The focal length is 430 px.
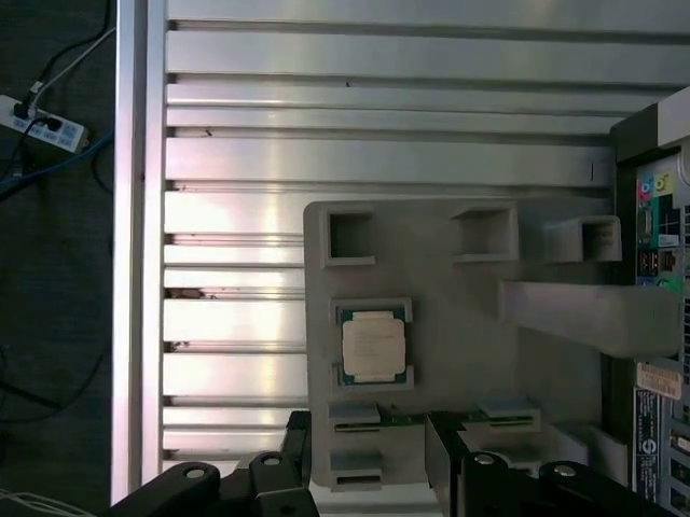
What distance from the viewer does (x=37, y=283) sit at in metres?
1.111

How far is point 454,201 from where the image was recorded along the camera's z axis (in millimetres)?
311

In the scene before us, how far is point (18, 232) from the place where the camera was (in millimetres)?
1109

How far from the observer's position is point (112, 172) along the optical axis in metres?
1.113

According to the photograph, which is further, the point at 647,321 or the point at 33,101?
the point at 33,101

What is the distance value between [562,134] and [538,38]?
75 millimetres

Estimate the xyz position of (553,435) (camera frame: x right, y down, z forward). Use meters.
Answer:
(0.152, 0.124, 0.305)

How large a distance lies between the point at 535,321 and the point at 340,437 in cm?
15.7

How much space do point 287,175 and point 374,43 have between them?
11.9 cm

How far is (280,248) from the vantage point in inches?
12.40

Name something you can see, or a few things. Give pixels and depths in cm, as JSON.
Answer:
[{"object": "cpu", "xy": [374, 345], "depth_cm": 29.5}, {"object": "grey holder", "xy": [453, 324], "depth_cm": 31.1}]

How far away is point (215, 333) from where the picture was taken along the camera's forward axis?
31.4cm

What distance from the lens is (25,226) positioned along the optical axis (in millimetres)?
1109

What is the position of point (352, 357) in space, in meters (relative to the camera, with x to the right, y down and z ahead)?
(0.006, 0.064, 0.294)

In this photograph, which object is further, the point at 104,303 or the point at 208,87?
the point at 104,303

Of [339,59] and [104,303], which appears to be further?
[104,303]

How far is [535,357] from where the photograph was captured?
313mm
